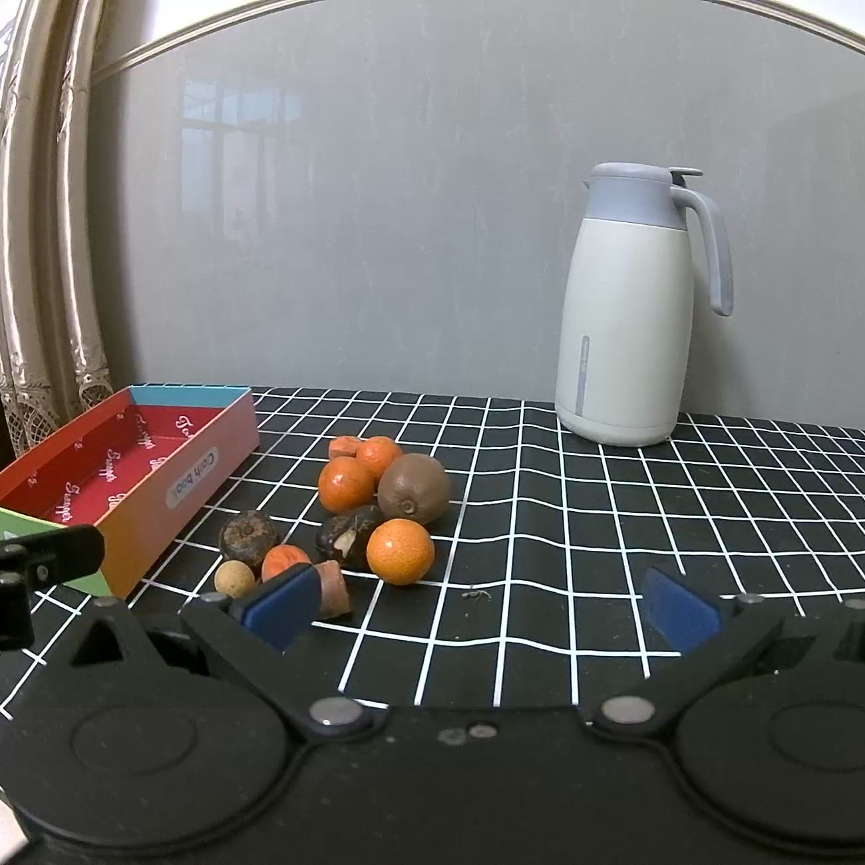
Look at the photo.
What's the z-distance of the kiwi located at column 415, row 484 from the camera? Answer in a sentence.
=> The depth of the kiwi located at column 415, row 484 is 33.1 centimeters.
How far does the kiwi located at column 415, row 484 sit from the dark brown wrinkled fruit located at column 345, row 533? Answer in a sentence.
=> The Euclidean distance from the dark brown wrinkled fruit located at column 345, row 533 to the kiwi located at column 415, row 484 measures 6.1 centimeters.
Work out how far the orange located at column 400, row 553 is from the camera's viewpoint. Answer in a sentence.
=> The orange located at column 400, row 553 is at a depth of 27.7 centimeters.
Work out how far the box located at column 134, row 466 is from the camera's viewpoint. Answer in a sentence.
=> The box located at column 134, row 466 lies at roughly 39.6 centimeters from the camera.
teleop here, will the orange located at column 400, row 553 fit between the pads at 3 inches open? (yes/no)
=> Yes.
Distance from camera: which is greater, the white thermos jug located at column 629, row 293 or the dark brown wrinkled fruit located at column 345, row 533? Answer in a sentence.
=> For the white thermos jug located at column 629, row 293 versus the dark brown wrinkled fruit located at column 345, row 533, the deeper object is the white thermos jug.
